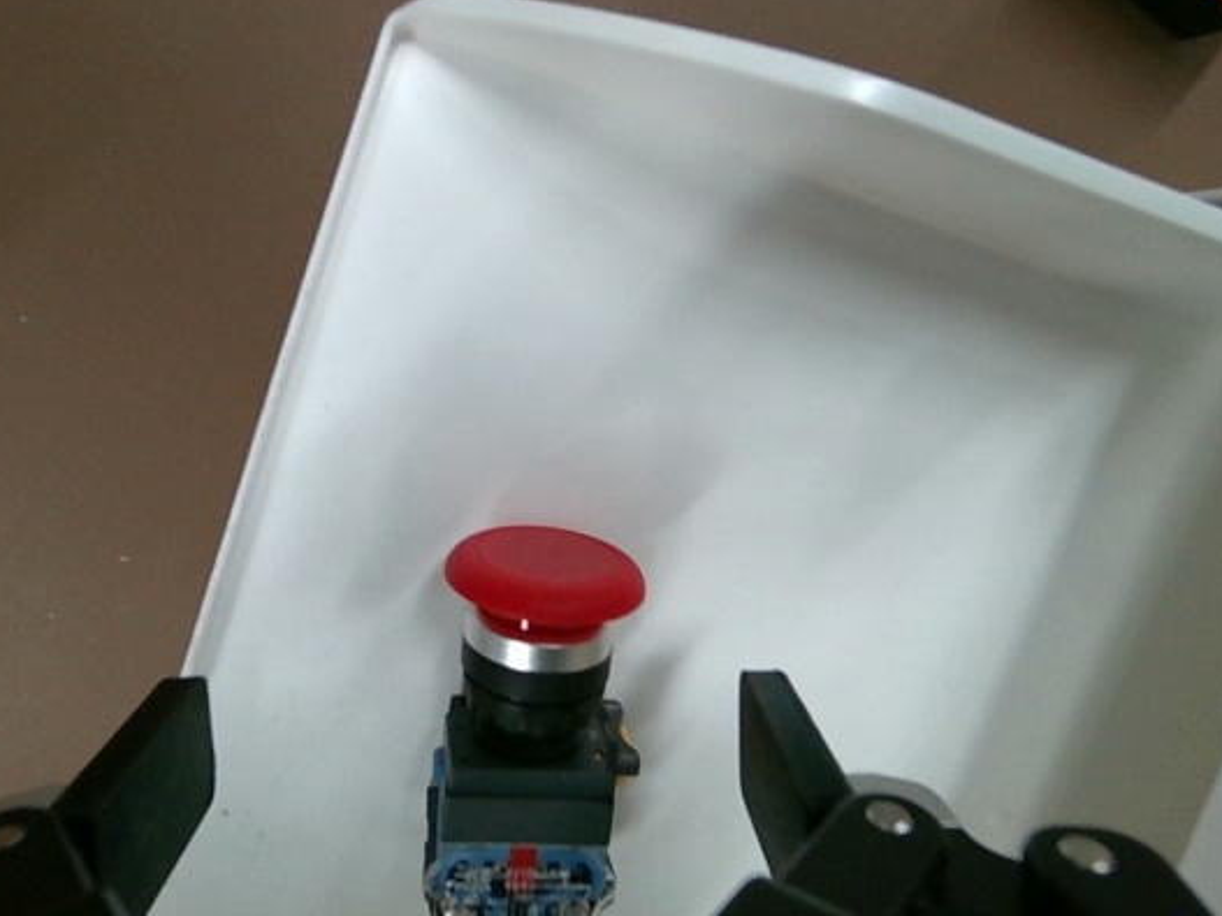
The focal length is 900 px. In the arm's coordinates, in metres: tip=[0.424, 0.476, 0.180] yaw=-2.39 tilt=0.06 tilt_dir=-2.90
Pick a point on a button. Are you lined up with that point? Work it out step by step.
Button: pixel (534, 699)
Going straight down, the gripper lands at: (474, 684)
Offset right in the picture: about 0.011 m
Offset up in the picture: about -0.002 m
Picture right, in the arm's axes = (cos(yaw), sin(yaw)) = (cos(-2.39), sin(-2.39)) = (-0.731, -0.683)
Picture up, in the arm's axes = (-sin(yaw), cos(yaw)) = (0.683, -0.731)
Move = offset right * picture right + offset up * picture up = 0.011 * (-0.731, -0.683) + (-0.002) * (0.683, -0.731) = (-0.009, -0.006) m
Goal = tip + move = (0.424, 0.476) + (-0.009, -0.006) = (0.415, 0.470) m
Distance to move = sqrt((-0.009)^2 + (-0.006)^2) = 0.011 m
Lined up (within 0.02 m)? 0.011 < 0.02, so yes
